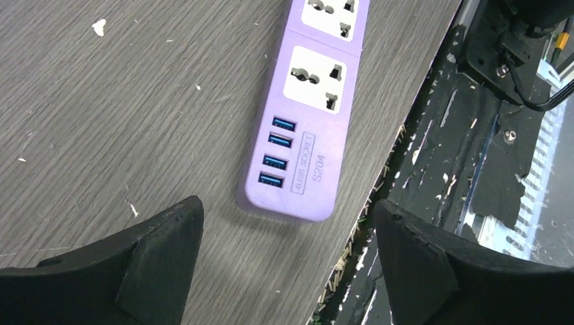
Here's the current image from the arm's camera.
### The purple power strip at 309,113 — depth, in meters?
About 0.175 meters.

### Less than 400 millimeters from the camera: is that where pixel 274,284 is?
Yes

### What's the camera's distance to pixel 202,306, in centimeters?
Somewhere near 16.6 centimeters.

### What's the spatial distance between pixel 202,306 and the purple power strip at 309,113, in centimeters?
About 11.7 centimeters, straight-line.

